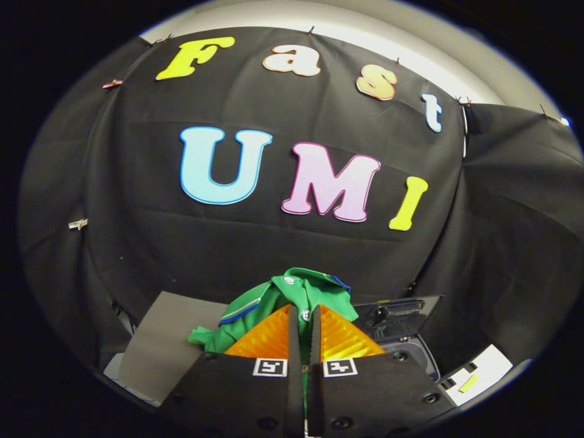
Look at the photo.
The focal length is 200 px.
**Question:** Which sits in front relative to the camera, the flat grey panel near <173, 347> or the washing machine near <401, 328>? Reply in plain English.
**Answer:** The flat grey panel is the nearer one.

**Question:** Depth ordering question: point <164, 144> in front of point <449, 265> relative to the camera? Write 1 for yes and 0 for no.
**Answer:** 1

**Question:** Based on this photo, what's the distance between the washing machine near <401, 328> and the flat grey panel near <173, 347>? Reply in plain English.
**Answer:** 24.3 inches or so.

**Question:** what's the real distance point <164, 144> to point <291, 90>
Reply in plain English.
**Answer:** Roughly 21.0 inches.

